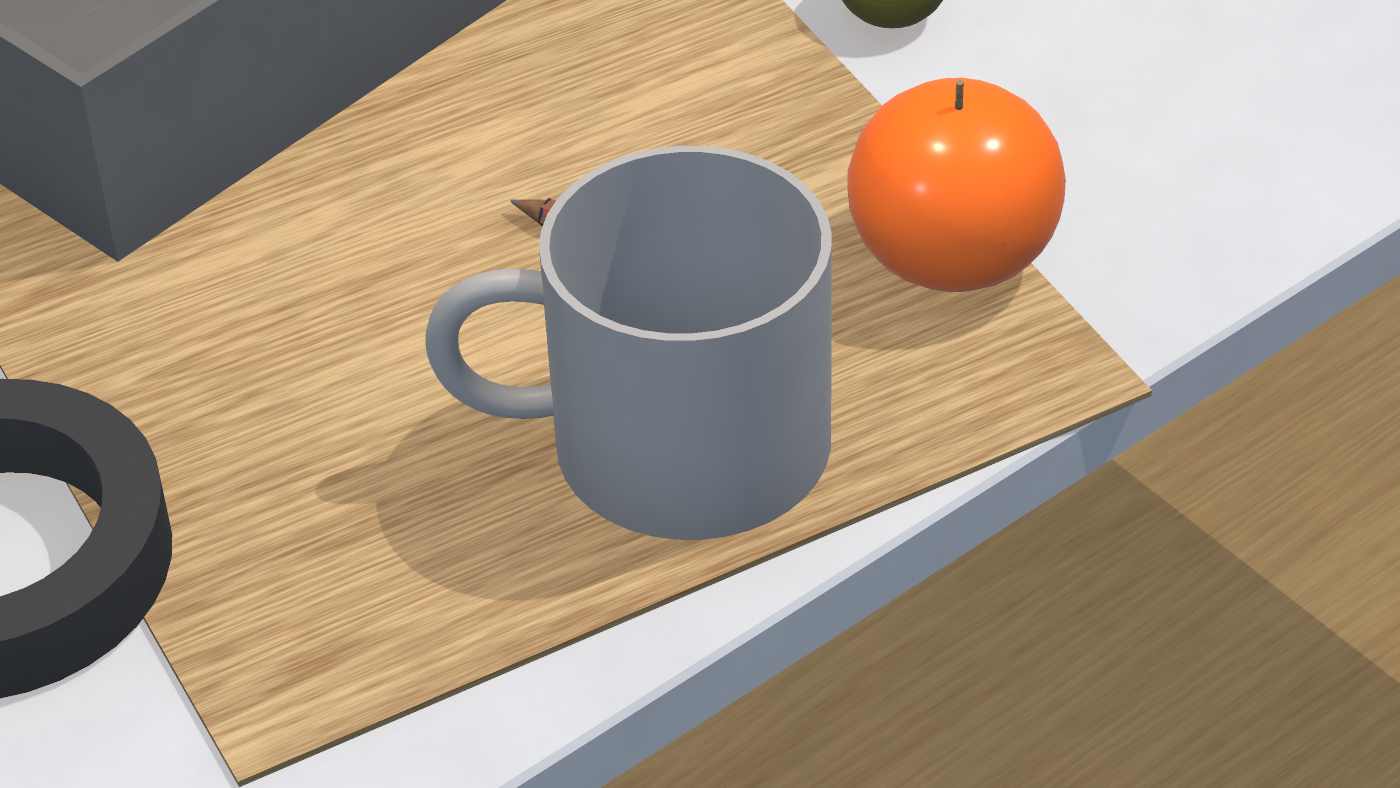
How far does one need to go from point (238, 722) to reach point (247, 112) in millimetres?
249

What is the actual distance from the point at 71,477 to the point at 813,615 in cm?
23.4

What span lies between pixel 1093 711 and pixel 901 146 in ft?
3.134

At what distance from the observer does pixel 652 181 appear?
3.185 feet

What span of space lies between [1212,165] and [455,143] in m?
0.260

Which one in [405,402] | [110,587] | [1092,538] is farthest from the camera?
[1092,538]

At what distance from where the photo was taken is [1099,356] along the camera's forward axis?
3.333 ft

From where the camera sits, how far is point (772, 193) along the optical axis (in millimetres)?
963

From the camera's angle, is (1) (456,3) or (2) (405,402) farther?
(1) (456,3)

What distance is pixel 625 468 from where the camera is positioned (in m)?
0.949

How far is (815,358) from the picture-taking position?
3.088ft

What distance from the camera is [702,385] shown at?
3.012 feet

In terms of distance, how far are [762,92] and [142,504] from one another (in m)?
0.288

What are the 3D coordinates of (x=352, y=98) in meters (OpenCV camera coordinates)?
(-0.122, -0.104, 1.116)

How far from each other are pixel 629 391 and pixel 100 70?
0.219 m

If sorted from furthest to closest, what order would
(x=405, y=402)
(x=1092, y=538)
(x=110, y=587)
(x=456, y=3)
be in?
(x=1092, y=538) → (x=456, y=3) → (x=405, y=402) → (x=110, y=587)

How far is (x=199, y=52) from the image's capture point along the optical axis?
104.4 cm

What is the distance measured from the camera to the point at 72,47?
114.0 centimetres

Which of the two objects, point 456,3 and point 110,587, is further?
point 456,3

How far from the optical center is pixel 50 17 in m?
1.153

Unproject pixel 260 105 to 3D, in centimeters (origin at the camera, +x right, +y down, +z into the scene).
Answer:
(-14.9, -9.8, 108.0)

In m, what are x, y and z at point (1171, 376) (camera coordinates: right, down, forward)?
(0.151, -0.006, 1.018)
